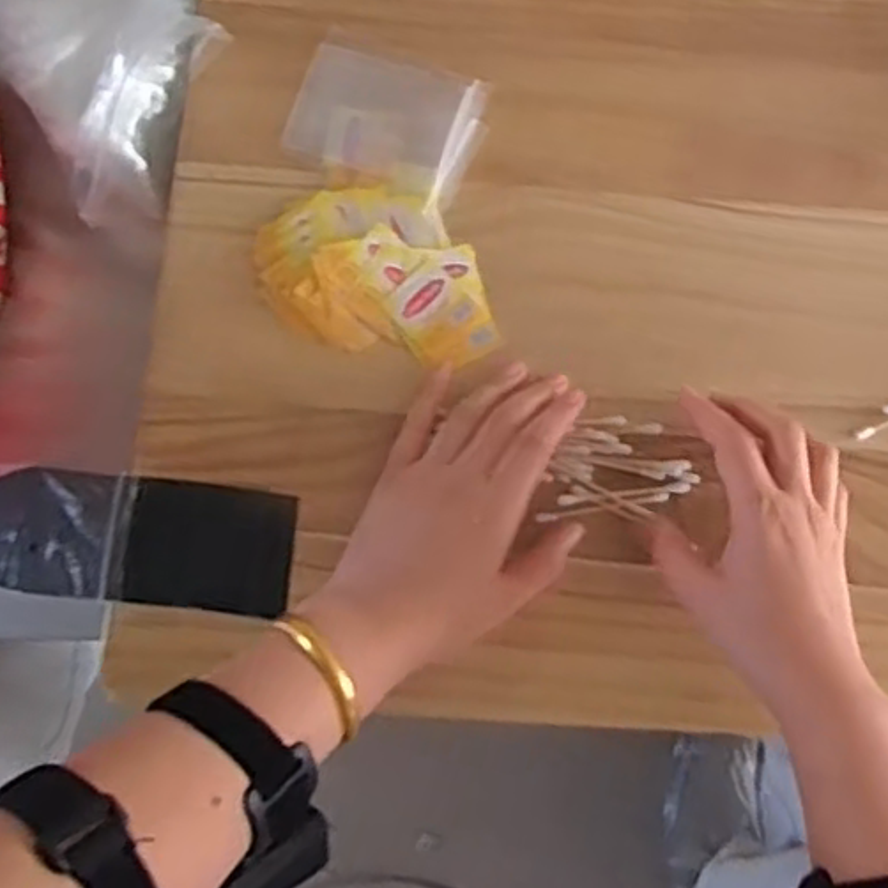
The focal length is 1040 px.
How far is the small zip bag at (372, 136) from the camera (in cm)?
60.3
